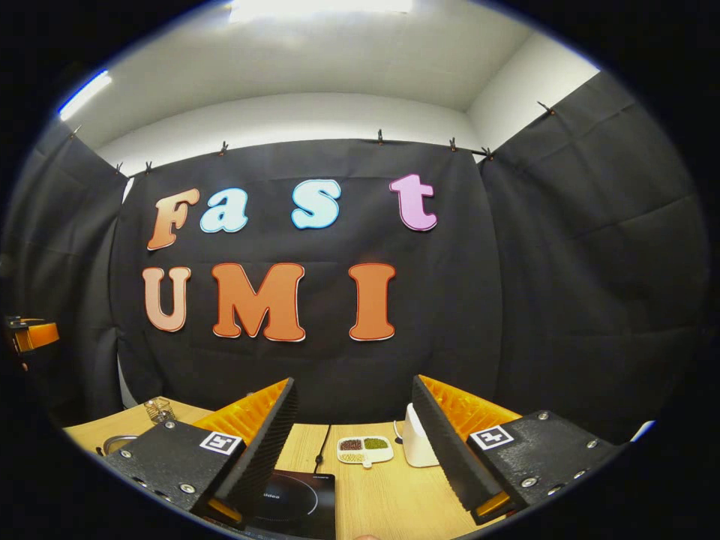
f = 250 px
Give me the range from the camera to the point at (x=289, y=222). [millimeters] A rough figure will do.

820

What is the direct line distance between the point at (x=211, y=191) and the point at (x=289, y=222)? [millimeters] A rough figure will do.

408

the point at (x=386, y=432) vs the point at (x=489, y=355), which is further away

point at (x=489, y=355)

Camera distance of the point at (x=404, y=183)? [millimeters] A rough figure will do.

893

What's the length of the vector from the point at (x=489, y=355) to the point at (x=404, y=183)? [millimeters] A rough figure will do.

843

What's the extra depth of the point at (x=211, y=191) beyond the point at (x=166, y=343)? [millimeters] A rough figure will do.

149

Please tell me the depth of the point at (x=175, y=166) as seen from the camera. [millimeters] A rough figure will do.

841

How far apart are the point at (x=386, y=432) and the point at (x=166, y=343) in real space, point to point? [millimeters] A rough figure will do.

889

